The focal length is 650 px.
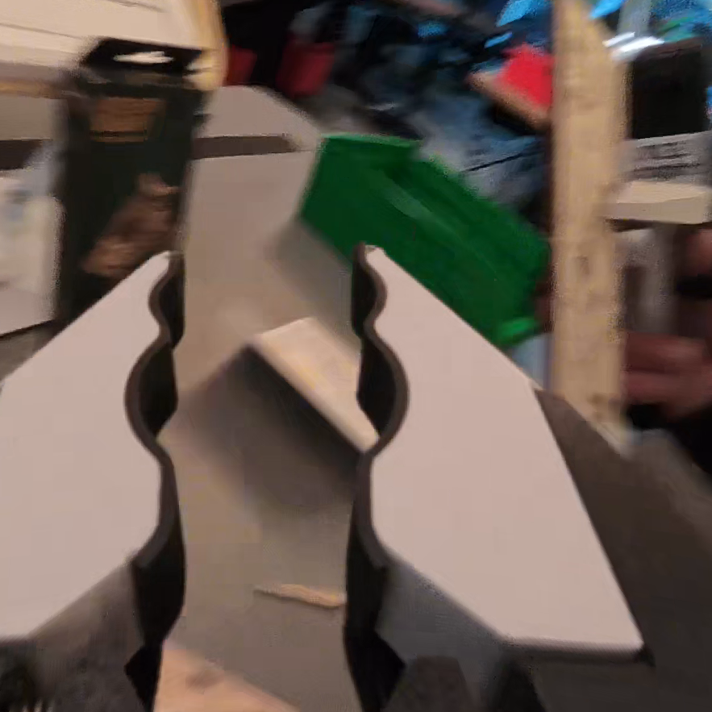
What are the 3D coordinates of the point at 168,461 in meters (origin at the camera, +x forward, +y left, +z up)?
(0.080, 0.024, -0.013)

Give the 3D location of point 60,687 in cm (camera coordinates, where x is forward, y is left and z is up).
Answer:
(6.3, 3.0, -3.3)

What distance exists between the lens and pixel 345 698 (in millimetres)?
352

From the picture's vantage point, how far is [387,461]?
0.273 ft

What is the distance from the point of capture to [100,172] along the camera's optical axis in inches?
13.93

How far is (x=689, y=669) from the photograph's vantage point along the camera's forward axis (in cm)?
6.6

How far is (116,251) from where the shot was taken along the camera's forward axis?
15.58 inches

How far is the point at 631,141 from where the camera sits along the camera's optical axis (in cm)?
39.0

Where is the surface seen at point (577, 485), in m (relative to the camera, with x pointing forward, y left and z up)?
(0.084, -0.026, -0.015)

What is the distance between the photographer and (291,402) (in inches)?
20.00

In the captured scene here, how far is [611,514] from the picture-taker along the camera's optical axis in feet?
0.265

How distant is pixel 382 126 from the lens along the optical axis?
4070 mm
